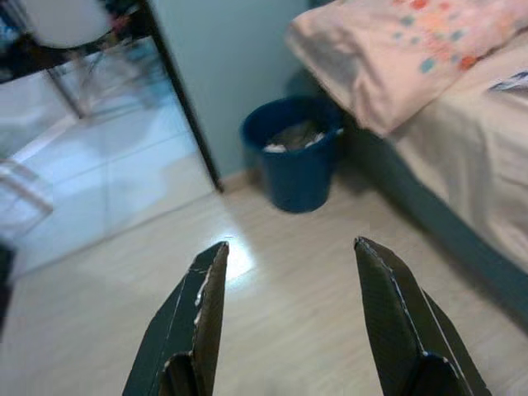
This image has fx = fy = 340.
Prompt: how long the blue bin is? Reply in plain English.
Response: 365 mm or so.

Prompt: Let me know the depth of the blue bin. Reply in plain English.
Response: That's 965 mm.

